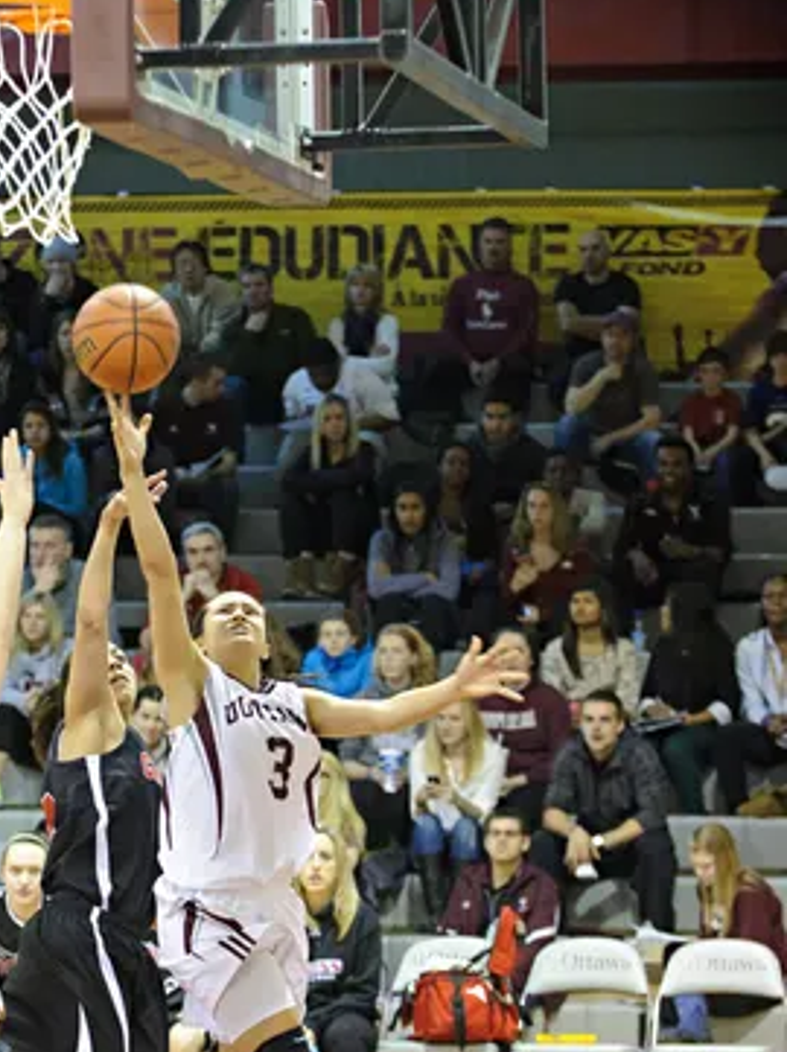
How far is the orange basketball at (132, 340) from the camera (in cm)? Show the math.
Edges: (125, 283), (125, 397)
Physical size ≈ 28.7 cm
Size in pixels = 397 − 283 = 114 px
Focal length ≈ 2700 px
Distance from the camera = focal length × physical size / size in pixels = 2700 × 28.7 / 114 = 679.7 cm
